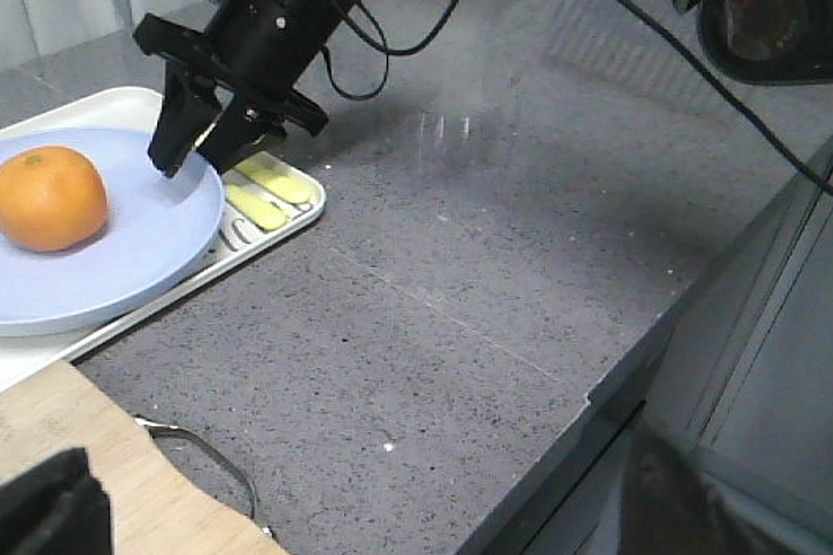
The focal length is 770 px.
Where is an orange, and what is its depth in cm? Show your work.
Location: (46, 197)
Opposite edges: (24, 153), (71, 246)
Size in pixels = sqrt((71 - 24)**2 + (246 - 153)**2) = 104 px
True size ~ 6.5 cm
Distance = focal length * true size / size in pixels = 770 * 6.5 / 104 = 48.1 cm
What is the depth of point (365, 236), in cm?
56.5
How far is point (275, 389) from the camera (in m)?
0.455
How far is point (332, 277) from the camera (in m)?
0.530
